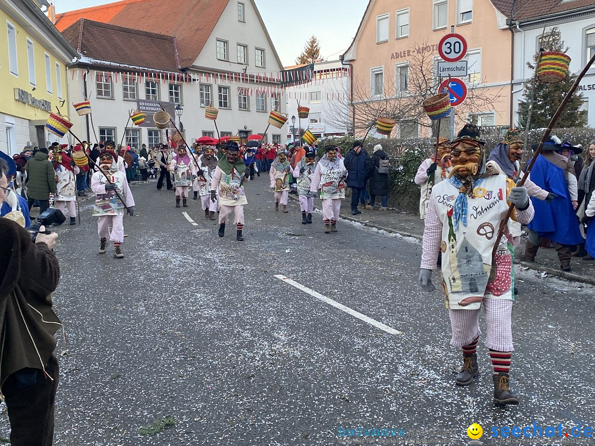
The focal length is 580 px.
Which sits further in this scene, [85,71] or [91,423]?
[85,71]

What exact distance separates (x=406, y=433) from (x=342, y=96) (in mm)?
38400

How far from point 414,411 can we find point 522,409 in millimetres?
711

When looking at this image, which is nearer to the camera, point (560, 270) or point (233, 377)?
point (233, 377)

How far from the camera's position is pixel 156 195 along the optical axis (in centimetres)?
2147

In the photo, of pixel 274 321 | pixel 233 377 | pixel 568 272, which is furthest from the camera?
pixel 568 272

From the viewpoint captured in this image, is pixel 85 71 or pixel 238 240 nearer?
pixel 238 240

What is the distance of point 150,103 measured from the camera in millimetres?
36156

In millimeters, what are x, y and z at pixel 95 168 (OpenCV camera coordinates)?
(-3861, -1035, 11094)

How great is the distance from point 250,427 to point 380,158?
505 inches

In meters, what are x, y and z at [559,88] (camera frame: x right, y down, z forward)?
(8.09, -4.14, 17.95)

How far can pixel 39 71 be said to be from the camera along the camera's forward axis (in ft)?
77.3

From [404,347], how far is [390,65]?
3114cm

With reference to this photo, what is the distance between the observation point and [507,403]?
12.6 ft

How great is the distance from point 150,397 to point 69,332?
1925 mm

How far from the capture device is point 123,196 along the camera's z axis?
9922 mm

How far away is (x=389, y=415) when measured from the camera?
376cm

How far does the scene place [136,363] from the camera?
15.7ft

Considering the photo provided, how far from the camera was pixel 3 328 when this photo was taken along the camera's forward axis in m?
2.50

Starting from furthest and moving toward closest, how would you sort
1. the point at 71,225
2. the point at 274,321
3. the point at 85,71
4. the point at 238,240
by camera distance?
the point at 85,71, the point at 71,225, the point at 238,240, the point at 274,321

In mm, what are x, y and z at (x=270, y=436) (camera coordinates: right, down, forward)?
(-162, 1301, 3535)

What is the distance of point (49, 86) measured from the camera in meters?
25.3

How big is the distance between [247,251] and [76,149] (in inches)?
333
